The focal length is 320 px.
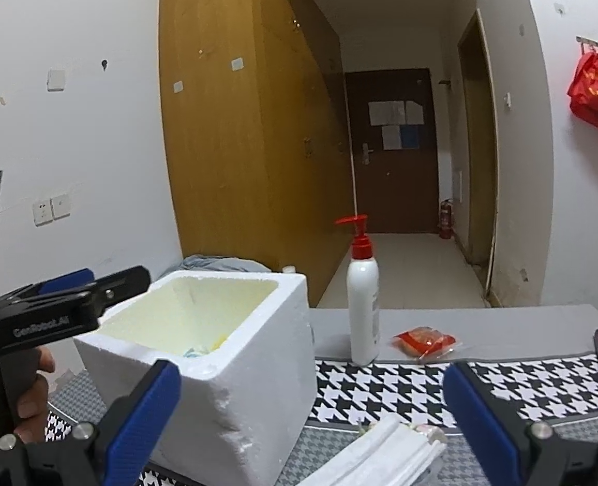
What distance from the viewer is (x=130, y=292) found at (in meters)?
0.179

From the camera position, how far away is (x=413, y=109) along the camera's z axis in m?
3.396

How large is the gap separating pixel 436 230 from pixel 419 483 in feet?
12.757

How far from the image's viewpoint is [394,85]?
337.7 centimetres

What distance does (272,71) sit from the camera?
1503mm

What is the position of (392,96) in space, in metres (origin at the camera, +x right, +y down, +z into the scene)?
(1.106, -1.797, 3.426)

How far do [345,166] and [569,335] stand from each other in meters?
3.228

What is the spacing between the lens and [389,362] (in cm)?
40.4

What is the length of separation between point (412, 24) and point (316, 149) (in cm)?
232.1

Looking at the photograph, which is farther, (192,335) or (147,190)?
(147,190)

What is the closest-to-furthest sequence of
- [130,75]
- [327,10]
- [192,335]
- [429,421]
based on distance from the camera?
1. [429,421]
2. [192,335]
3. [130,75]
4. [327,10]

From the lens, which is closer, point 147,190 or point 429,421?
point 429,421

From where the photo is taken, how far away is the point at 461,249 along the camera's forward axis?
9.914 ft

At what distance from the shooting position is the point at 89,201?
113.0cm

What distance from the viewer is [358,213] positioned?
13.027 feet

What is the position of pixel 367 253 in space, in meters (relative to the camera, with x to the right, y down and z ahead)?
(0.085, 0.012, 0.389)

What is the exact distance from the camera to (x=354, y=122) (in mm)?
3669

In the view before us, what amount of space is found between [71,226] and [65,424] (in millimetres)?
995

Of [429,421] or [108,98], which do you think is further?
[108,98]

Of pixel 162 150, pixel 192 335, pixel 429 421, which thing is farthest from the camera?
pixel 162 150

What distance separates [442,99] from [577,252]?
2.894 metres

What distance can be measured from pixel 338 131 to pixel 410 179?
115.9cm

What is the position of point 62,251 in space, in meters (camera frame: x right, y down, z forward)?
(-0.931, 0.011, 0.995)
